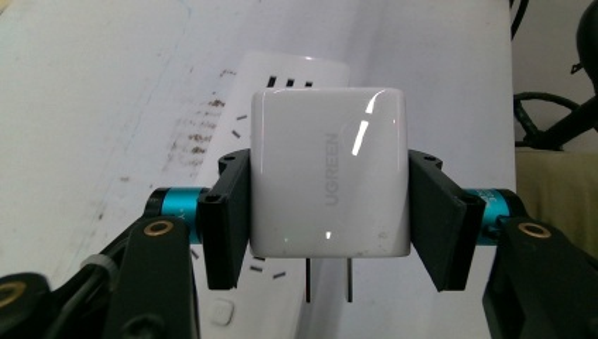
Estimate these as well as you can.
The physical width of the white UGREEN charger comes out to 0.041 m.
